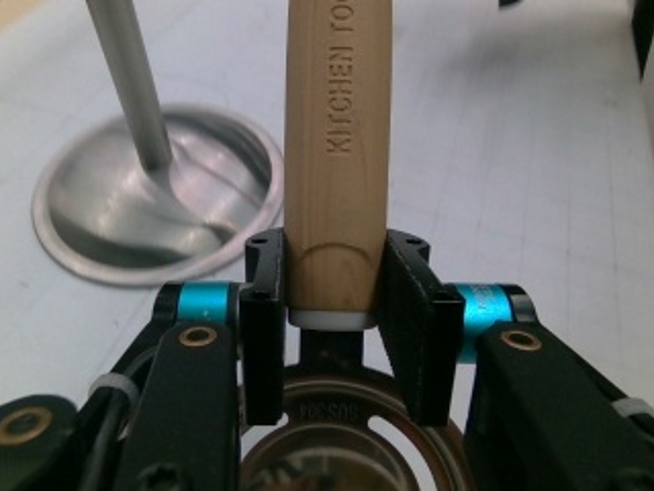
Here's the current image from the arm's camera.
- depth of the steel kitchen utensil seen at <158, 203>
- 246 millimetres
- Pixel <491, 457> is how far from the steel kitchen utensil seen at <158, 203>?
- 222 millimetres
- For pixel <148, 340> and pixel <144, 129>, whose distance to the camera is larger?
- Pixel <144, 129>
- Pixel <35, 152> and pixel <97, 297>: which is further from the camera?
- Pixel <35, 152>
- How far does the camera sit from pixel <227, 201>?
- 251 millimetres
